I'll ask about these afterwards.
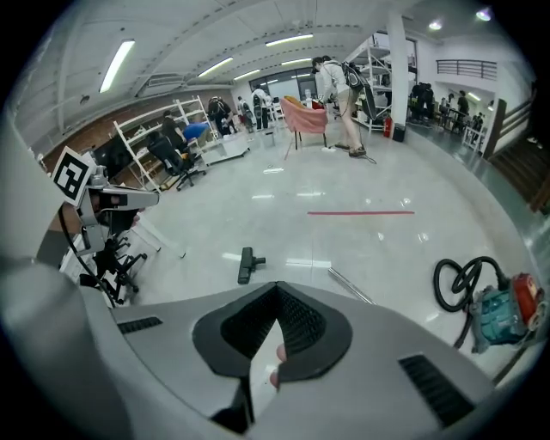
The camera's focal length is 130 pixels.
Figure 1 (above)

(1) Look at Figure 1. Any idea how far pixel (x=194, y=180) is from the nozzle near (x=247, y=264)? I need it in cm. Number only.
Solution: 237.4
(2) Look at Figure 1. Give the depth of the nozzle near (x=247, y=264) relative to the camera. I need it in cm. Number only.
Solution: 77.8
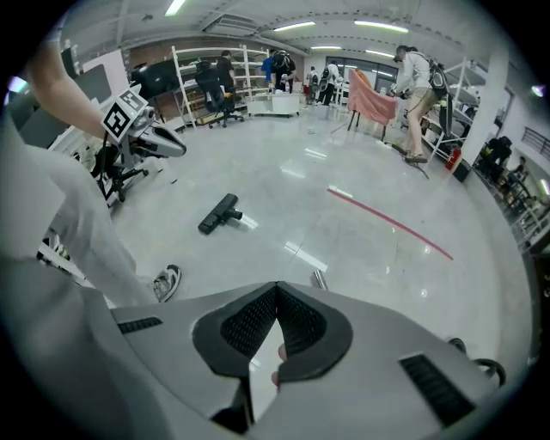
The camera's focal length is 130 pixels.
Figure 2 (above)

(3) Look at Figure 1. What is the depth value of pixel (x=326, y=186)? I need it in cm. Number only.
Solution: 121.6
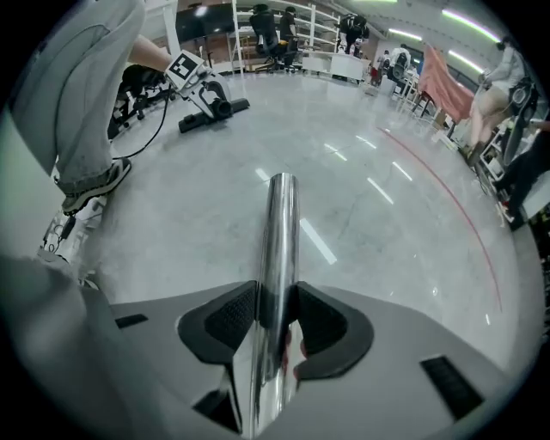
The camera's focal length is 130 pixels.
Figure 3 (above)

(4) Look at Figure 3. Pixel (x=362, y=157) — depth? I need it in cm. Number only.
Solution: 23.9
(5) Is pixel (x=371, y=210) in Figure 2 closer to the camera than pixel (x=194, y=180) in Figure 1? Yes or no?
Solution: yes
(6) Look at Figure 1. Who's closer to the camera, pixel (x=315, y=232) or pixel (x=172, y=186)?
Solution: pixel (x=315, y=232)
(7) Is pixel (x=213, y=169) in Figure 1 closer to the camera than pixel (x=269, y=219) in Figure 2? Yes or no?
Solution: no
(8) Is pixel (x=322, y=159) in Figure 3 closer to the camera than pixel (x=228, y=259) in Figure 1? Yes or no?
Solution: yes
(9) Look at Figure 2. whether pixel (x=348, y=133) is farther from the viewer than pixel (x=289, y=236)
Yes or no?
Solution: yes
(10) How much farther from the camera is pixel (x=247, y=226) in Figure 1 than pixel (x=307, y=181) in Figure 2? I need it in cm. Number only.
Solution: 30.8
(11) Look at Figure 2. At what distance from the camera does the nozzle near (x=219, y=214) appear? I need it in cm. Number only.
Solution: 57.5
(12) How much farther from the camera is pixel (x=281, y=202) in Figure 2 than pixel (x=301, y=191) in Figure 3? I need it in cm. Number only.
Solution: 47.5
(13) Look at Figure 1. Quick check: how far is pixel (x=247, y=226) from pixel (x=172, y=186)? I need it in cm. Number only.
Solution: 281.3
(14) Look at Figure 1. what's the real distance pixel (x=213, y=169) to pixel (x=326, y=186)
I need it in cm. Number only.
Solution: 222.2
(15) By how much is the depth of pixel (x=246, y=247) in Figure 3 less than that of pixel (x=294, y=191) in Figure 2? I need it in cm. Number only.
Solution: 56.6
